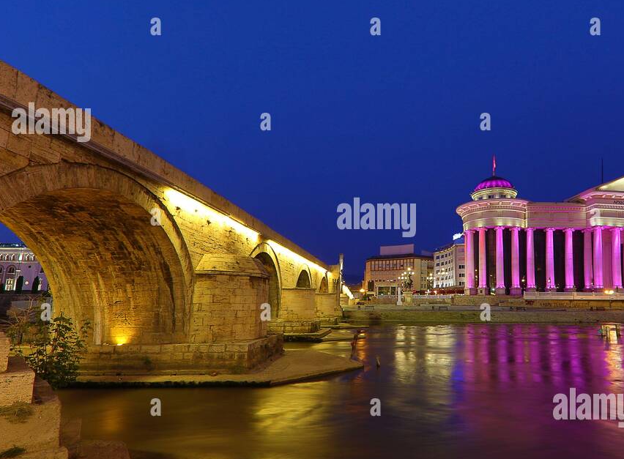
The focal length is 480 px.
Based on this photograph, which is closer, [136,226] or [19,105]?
[19,105]

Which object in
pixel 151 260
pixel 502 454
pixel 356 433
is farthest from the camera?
pixel 151 260

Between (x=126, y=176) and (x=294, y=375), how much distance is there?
681cm

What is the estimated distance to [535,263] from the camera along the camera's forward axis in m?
72.7

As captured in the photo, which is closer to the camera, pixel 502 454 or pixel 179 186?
pixel 502 454

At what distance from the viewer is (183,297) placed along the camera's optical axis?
14.4 m

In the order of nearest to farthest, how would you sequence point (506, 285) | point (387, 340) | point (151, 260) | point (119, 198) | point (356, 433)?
point (356, 433) → point (119, 198) → point (151, 260) → point (387, 340) → point (506, 285)

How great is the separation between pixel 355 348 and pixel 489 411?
41.0 feet

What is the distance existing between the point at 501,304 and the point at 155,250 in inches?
1863

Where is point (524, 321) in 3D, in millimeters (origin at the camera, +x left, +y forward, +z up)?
(-19272, 41488, -8339)

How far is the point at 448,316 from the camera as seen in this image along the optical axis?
42859mm

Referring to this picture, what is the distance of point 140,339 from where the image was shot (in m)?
14.8

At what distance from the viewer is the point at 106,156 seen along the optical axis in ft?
35.1

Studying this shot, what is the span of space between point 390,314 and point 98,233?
33710 millimetres

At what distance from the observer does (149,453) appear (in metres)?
7.82

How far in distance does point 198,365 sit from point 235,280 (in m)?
2.60

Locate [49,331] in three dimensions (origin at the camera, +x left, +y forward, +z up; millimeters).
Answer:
(5826, 11682, -2341)

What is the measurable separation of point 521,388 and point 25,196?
11.7 metres

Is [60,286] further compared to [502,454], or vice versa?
[60,286]

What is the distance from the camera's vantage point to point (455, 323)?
4055cm

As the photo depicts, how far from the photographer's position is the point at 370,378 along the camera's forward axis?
1400 centimetres

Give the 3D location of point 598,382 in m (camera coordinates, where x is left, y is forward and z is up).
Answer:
(-8.11, 12.58, -4.34)

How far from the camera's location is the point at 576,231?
232 ft
